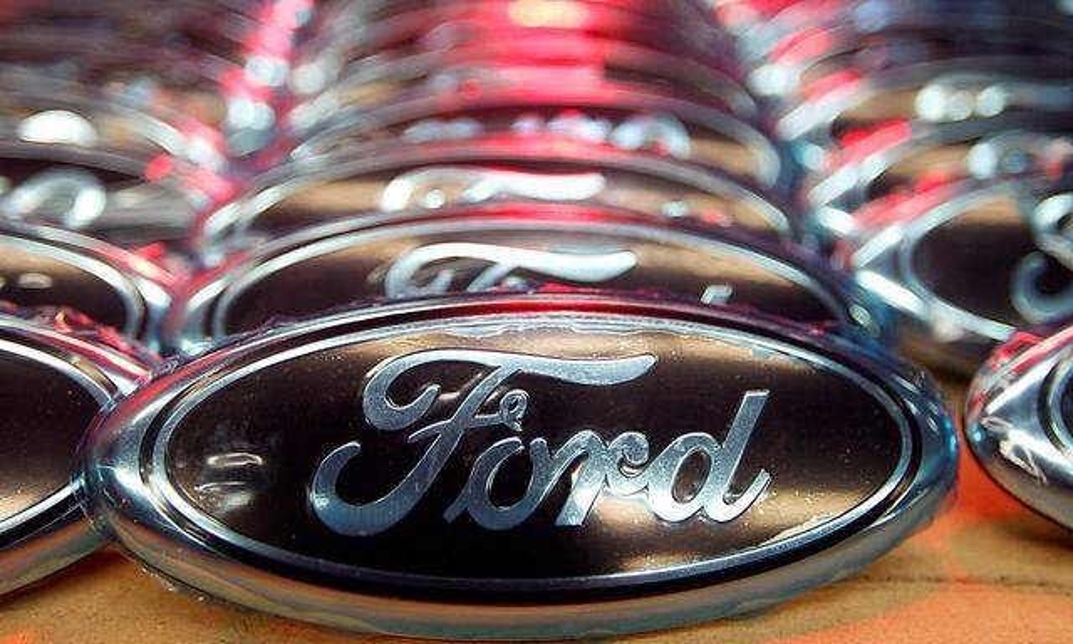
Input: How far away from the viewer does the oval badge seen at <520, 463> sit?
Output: Its depth is about 36.2 centimeters.
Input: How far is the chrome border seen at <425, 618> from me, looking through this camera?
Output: Roughly 34.6 centimeters from the viewpoint.
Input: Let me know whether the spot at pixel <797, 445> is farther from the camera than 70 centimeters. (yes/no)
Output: No.
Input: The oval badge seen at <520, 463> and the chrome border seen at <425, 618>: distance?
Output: My estimate is 3.3 centimeters.
